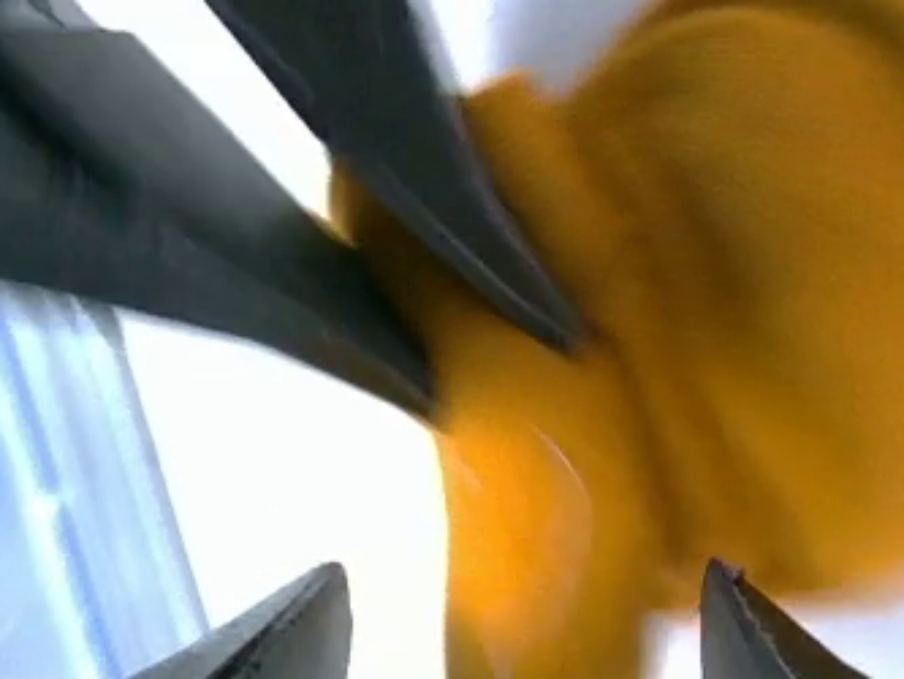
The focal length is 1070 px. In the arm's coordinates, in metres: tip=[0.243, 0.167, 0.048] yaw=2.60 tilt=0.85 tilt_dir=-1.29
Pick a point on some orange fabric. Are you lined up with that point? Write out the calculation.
Orange fabric: pixel (818, 207)
Spot straight below the gripper: (521, 594)
Error right in the image ≈ 0.026 m
Error up in the image ≈ 0.052 m
Image right, in the arm's axes = (cos(yaw), sin(yaw)) = (cos(2.60), sin(2.60)) = (-0.857, 0.516)
Image up, in the arm's axes = (-sin(yaw), cos(yaw)) = (-0.516, -0.857)
Move = error right × image right + error up × image up = 0.026 × (-0.857, 0.516) + 0.052 × (-0.516, -0.857) = (-0.049, -0.031) m
New position = tip + move = (0.243, 0.167) + (-0.049, -0.031) = (0.194, 0.136) m
Distance to move = √((-0.049)² + (-0.031)²) = 0.058 m
Lined up (within 0.02 m)? 0.058 ≥ 0.02, so no
